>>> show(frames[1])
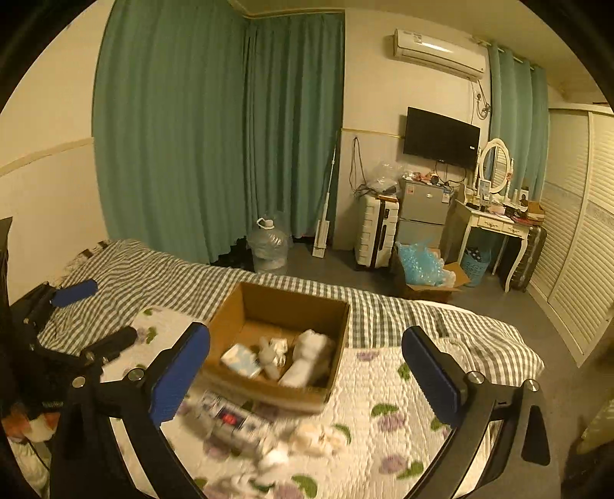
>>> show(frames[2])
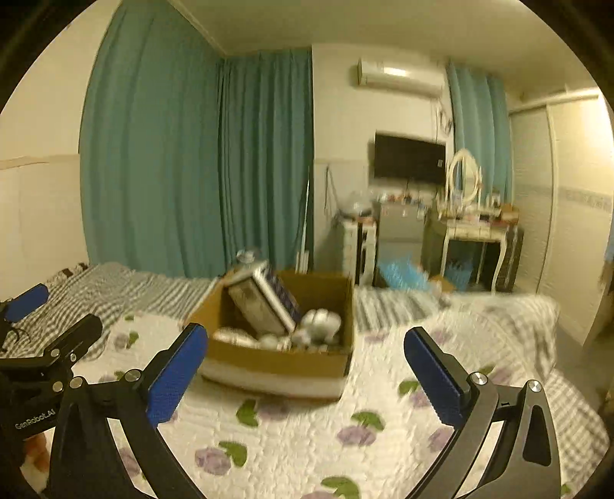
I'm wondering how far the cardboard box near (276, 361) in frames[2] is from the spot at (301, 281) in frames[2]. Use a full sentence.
The segment joining the spot at (301, 281) in frames[2] and the cardboard box near (276, 361) in frames[2] has a length of 0.18 meters.
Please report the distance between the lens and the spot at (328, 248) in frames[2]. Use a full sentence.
The photo places the spot at (328, 248) in frames[2] at a depth of 2.21 meters.
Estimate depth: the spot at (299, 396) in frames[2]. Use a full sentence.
In camera coordinates, the spot at (299, 396) in frames[2] has a depth of 0.27 meters.
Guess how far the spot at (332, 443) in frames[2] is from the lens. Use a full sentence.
The z-distance from the camera to the spot at (332, 443) in frames[2] is 0.22 meters.
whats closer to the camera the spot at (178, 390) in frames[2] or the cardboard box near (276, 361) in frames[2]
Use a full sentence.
Between the spot at (178, 390) in frames[2] and the cardboard box near (276, 361) in frames[2], the one that comes first in depth is the spot at (178, 390) in frames[2].
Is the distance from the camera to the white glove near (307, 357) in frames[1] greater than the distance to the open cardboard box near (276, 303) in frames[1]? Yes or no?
no
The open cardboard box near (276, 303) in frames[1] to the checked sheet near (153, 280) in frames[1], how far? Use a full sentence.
Measured point to point, the open cardboard box near (276, 303) in frames[1] and the checked sheet near (153, 280) in frames[1] are 0.43 meters apart.
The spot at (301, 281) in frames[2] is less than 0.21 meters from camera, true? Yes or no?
no
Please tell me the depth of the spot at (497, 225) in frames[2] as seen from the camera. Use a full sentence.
The camera sees the spot at (497, 225) in frames[2] at a depth of 1.58 meters.
